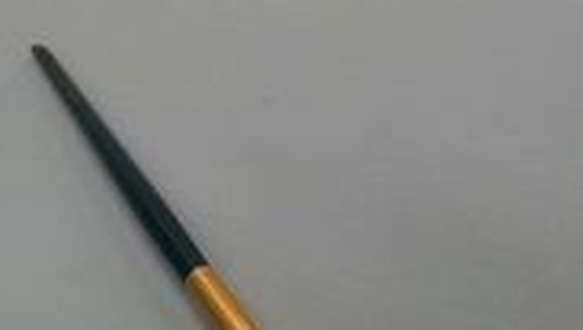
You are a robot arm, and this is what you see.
How far is it from point (139, 155) over to point (203, 17) in millimeters?
Answer:
66
For point (139, 155) and point (341, 280), whose distance to the camera is larger?
Answer:
point (139, 155)
How far do you reckon point (562, 11) is from point (145, 14) in millimeters?
Answer:
143
How much distance separates the camera from point (562, 11) in millimeters?
Answer:
240
Point (145, 14) and point (229, 280): which one is nearer to the camera?
Answer:
point (229, 280)
Which is nearer to us in this shot, point (514, 270) or point (203, 17)?
Answer:
point (514, 270)
